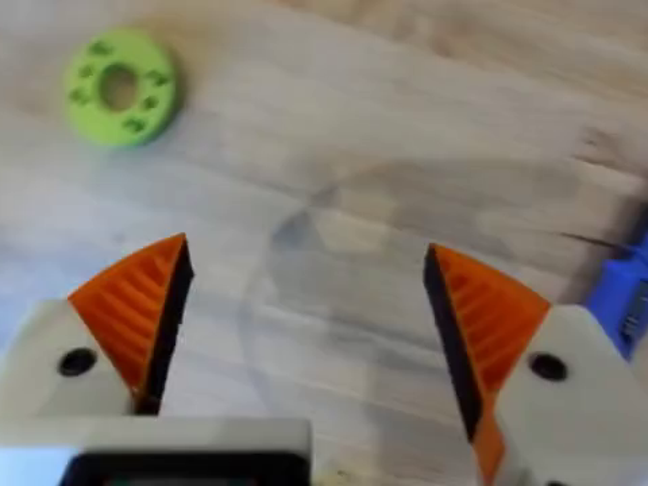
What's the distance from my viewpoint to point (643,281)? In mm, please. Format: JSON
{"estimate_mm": 371}
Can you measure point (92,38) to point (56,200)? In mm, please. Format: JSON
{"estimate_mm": 139}
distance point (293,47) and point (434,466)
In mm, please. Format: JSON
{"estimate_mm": 370}
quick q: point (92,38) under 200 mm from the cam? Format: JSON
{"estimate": false}
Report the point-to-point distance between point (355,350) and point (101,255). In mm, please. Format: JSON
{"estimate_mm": 231}
